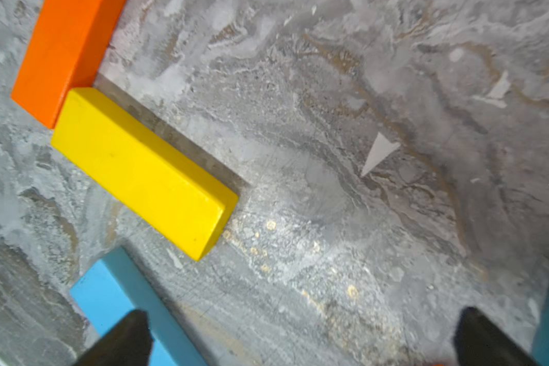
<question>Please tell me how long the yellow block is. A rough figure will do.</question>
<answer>Approximately 9 cm.</answer>
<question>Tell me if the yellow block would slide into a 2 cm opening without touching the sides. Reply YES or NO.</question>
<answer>NO</answer>
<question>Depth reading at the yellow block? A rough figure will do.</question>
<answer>I'd estimate 15 cm.</answer>
